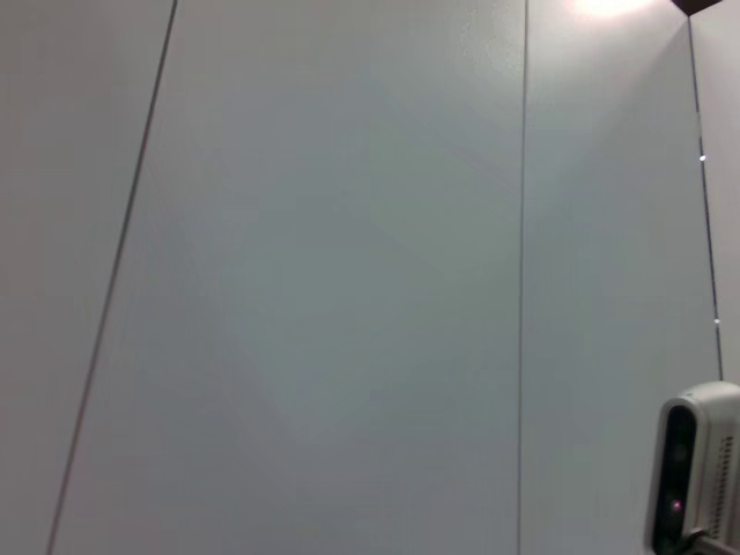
the point at <475, 168> depth value (cm) = 69.1
nearest to cam (the point at <352, 372>|the point at <525, 69>) = point at <352, 372>
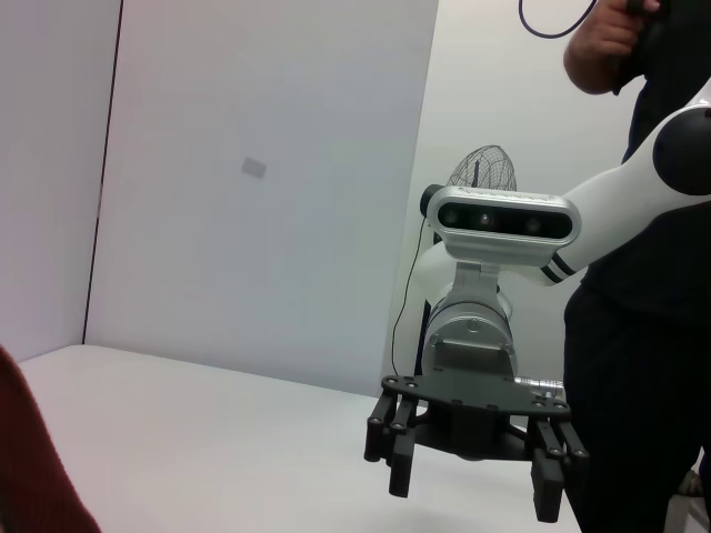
the point at <61, 131> depth value (cm) = 76.4
nearest to cam (the point at <556, 127>|the point at <281, 138>) = point at <281, 138>
